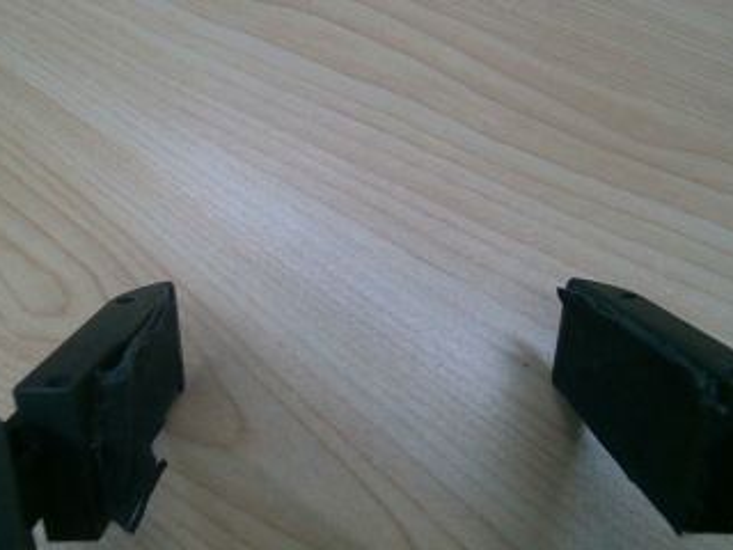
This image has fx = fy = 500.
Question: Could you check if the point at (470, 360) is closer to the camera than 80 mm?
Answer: no

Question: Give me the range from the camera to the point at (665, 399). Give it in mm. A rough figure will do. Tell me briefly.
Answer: Depth: 69 mm.

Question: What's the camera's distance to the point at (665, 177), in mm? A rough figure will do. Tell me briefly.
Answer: Looks like 138 mm.

